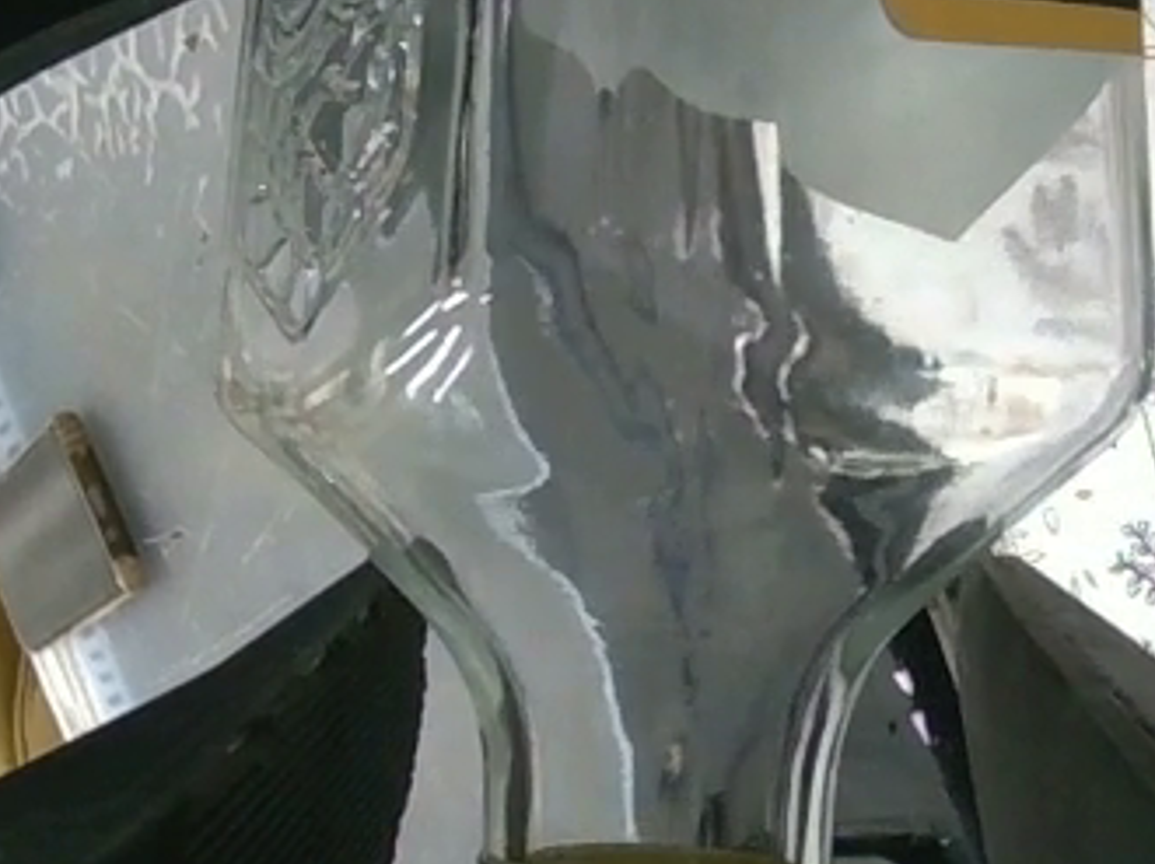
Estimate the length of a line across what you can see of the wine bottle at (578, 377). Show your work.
Actual size ≈ 7.1 cm
Endpoints: (225, 377), (1142, 377)
Size in the image = 1142 − 225 = 917 px
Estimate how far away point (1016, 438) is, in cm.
11.0
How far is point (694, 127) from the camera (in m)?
0.101
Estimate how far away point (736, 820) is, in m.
0.111
